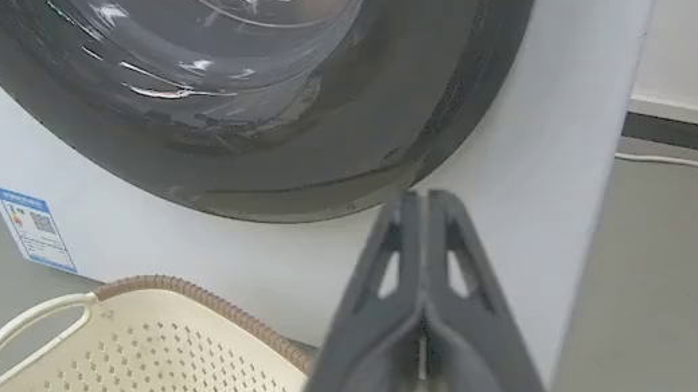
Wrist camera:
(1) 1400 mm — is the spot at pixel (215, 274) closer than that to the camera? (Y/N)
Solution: Y
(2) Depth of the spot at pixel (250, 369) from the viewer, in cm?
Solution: 58.5 cm
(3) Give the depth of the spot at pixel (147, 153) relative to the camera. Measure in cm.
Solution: 52.3 cm
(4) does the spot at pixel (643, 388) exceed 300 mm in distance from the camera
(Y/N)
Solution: Y
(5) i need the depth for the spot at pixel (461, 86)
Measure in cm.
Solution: 36.2 cm
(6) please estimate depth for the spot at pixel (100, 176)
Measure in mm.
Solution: 641 mm
